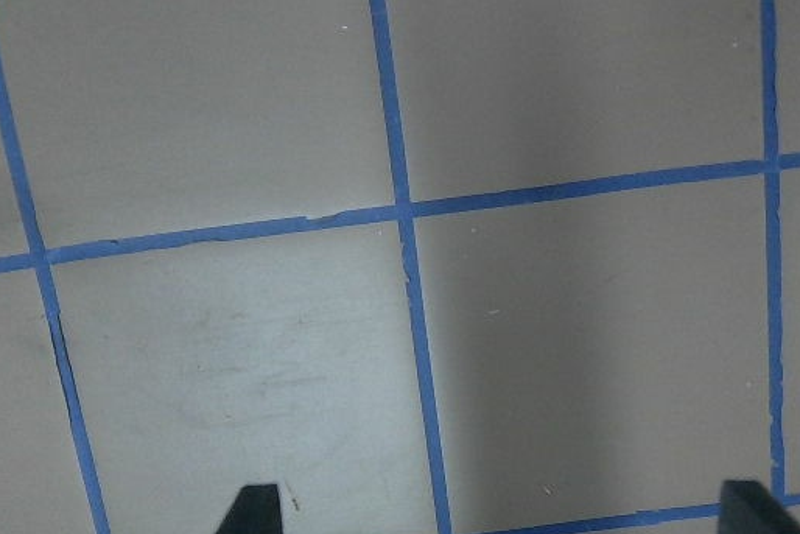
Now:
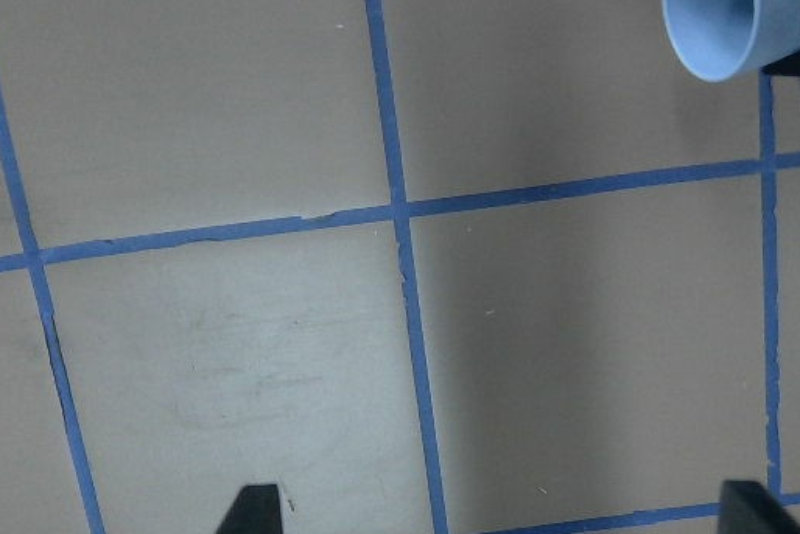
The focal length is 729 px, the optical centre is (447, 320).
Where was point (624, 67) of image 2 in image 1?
[628, 68]
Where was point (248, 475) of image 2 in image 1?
[252, 474]
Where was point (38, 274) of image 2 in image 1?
[44, 274]
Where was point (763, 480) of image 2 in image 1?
[765, 480]
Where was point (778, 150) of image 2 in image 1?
[782, 150]
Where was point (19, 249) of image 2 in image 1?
[25, 249]
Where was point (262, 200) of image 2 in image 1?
[267, 200]
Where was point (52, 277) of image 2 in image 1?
[58, 277]
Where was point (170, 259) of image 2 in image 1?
[175, 259]
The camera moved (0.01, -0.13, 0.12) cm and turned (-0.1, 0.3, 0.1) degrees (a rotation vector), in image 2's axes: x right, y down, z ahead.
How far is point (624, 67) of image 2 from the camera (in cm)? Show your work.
Match in image 1: (628, 68)
Lens distortion: small
Corrected for the turn = (628, 68) rotated by (0.1, -0.3, -0.1) degrees = (624, 67)
Shift in x = 624 − 624 = 0 px, too small to triangulate
Depth by eye ≈ 45.5 cm
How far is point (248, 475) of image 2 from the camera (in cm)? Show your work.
Match in image 1: (252, 474)
Lens distortion: small
Corrected for the turn = (252, 474) rotated by (0.1, -0.3, -0.1) degrees = (248, 473)
Shift in y = 473 − 475 = -2 px, too small to triangulate
Depth by eye ≈ 50.7 cm
